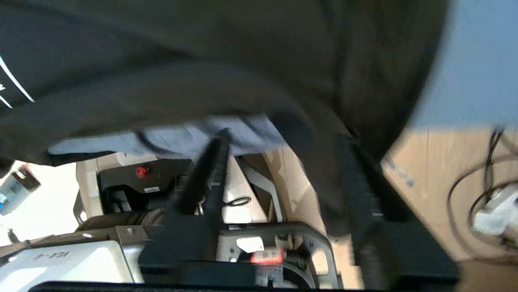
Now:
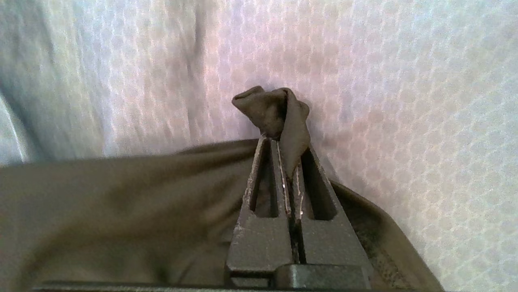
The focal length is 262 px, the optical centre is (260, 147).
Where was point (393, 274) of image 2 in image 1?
out of view
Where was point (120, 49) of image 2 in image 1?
out of view
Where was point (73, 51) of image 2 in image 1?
out of view
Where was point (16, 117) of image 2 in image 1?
out of view
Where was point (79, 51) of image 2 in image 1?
out of view
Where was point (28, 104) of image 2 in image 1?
out of view
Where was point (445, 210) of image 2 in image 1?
out of view
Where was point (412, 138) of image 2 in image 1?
out of view
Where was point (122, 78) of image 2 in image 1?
out of view
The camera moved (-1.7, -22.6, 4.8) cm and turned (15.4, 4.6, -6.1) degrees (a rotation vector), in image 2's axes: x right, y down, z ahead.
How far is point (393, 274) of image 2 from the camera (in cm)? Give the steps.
Same point in image 1: out of view, so can't triangulate
Estimated depth ≈ 12.0 cm
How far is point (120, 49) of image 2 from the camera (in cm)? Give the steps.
Same point in image 1: out of view, so can't triangulate
Estimated depth ≈ 13.4 cm
